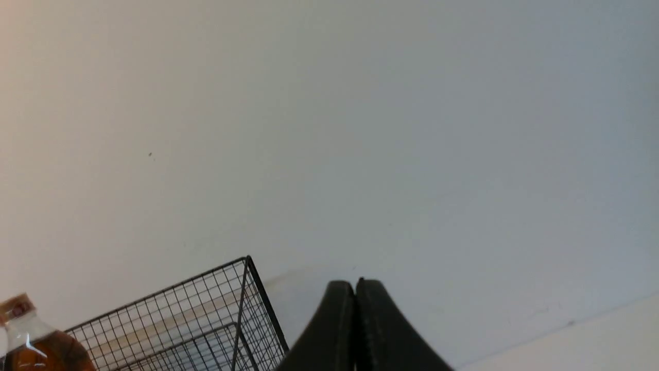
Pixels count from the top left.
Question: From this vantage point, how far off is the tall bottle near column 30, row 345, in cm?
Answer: 49.3cm

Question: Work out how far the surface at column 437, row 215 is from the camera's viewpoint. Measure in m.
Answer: 0.562m

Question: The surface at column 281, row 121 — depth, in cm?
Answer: 55.9cm

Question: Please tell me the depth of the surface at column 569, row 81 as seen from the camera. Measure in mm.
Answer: 519mm

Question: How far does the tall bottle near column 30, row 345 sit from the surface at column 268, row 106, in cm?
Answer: 36.3cm

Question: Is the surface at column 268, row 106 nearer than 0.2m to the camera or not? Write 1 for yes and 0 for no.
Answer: 0

